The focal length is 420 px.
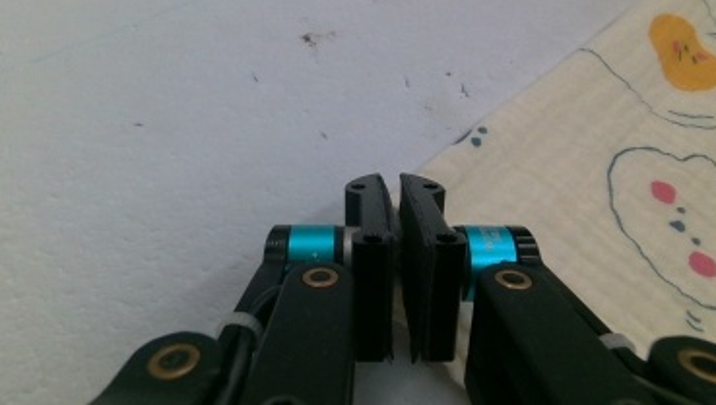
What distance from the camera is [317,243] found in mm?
81

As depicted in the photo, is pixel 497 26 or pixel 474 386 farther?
pixel 497 26

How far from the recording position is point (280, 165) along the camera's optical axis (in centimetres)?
12.4

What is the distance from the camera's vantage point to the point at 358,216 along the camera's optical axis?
0.305 ft

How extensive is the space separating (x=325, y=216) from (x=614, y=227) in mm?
89

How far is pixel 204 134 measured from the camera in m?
0.125

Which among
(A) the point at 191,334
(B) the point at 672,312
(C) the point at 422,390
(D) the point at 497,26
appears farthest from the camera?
(D) the point at 497,26

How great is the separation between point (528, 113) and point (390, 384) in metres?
0.104

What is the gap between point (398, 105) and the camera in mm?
142

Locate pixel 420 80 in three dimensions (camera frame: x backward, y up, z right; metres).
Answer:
(-0.150, 0.044, 0.022)

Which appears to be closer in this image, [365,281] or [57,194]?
[365,281]

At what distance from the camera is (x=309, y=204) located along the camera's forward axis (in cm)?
11.9

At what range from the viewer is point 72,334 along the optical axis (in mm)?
94

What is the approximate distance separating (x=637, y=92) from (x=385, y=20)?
0.103 m

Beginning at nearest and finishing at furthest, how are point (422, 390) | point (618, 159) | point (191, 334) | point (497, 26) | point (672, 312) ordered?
point (191, 334) < point (422, 390) < point (672, 312) < point (618, 159) < point (497, 26)

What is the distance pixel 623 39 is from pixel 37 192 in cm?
22.2

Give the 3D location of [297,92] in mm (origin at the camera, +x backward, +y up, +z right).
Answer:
(-138, 37, -20)

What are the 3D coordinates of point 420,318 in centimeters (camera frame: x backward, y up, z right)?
(-8.0, -2.2, 1.2)

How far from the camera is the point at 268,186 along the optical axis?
12.0cm

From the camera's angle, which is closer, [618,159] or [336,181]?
[336,181]

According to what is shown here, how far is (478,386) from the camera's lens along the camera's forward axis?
0.075m

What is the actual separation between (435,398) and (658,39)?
0.604 feet

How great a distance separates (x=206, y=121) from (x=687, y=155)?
0.545ft
